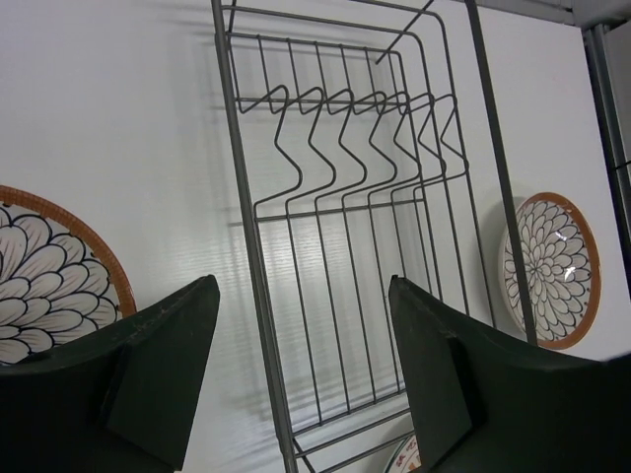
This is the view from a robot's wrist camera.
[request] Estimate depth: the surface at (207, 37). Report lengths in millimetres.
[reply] 358 mm.
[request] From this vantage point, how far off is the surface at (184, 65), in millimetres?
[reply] It's roughly 345 mm from the lens.
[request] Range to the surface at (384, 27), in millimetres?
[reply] 456 mm from the camera.
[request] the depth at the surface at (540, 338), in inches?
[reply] 19.3 in, roughly.
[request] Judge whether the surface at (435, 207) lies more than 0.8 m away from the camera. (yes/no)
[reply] No
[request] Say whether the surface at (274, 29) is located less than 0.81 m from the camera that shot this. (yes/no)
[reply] Yes
